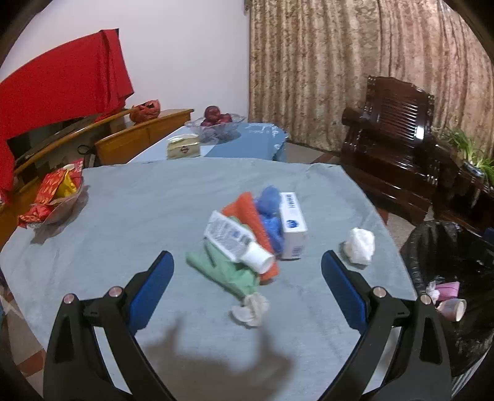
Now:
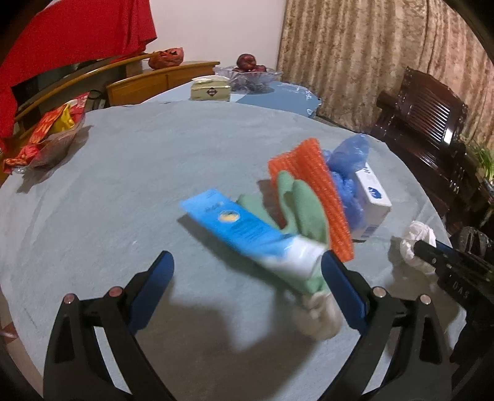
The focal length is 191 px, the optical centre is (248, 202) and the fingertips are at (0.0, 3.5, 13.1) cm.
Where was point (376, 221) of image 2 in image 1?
[299, 243]
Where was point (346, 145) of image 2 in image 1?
[263, 195]
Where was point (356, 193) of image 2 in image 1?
[280, 226]
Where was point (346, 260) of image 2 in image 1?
[271, 276]
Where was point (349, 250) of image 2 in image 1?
[273, 269]
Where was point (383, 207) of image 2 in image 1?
[297, 233]
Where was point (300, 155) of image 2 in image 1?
[238, 205]
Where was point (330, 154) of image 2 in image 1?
[258, 201]
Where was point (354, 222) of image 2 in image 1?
[279, 248]
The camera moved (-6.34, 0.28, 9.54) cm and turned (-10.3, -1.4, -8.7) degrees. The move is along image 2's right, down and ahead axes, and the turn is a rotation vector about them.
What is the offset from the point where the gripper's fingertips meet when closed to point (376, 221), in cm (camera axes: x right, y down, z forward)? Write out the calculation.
In image 1: (299, 243)
Lens distortion: too large to triangulate
Depth ≈ 16.6 cm
Right of the camera ≈ 13.5 cm
Down from the camera ≈ 2.0 cm
Offset = (right, down, depth) - fingertips = (13.5, 2.0, 16.6) - (0.0, 3.5, 13.1) = (13.5, -1.5, 3.5) cm
Between the fingers? no
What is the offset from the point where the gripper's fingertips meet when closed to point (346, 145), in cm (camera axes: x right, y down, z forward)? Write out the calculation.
In image 1: (263, 195)
Lens distortion: too large to triangulate
Depth ≈ 16.2 cm
Right of the camera ≈ 9.6 cm
Down from the camera ≈ -5.6 cm
Offset = (right, down, depth) - fingertips = (9.6, -5.6, 16.2) - (0.0, 3.5, 13.1) = (9.6, -9.1, 3.1) cm
Between the fingers? no
